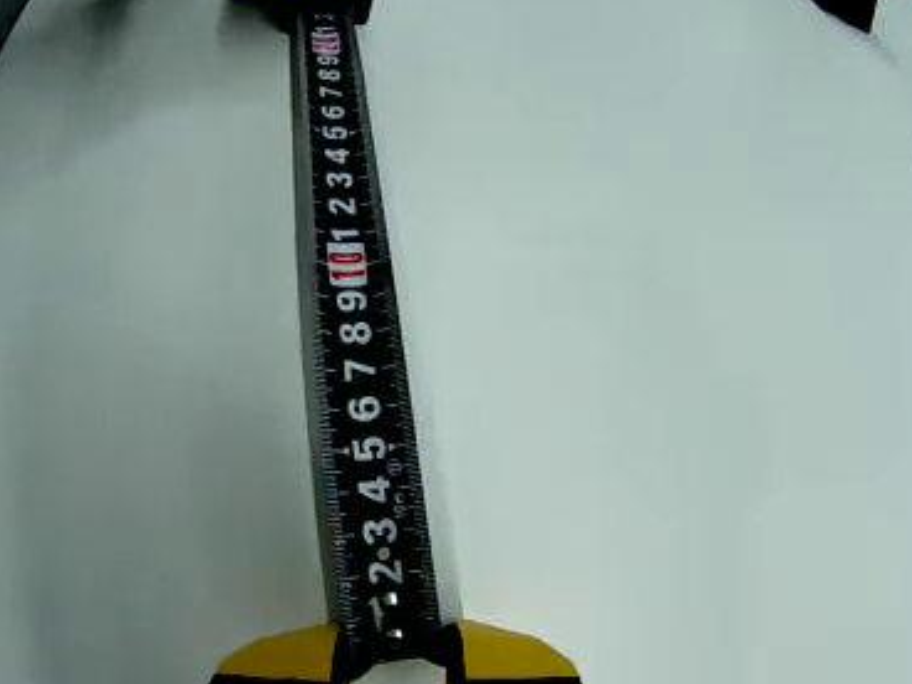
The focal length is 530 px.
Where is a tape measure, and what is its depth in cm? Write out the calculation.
Position in the image: (360, 434)
Edges: (306, 344), (399, 331)
Size in the image = √((399 − 306)² + (344 − 331)²) = 94 px
True size ≈ 2.3 cm
Depth = focal length × true size / size in the image = 530 × 2.3 / 94 = 13.0 cm
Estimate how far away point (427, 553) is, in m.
0.11
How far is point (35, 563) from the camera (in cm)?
12.6
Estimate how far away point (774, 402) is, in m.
0.14
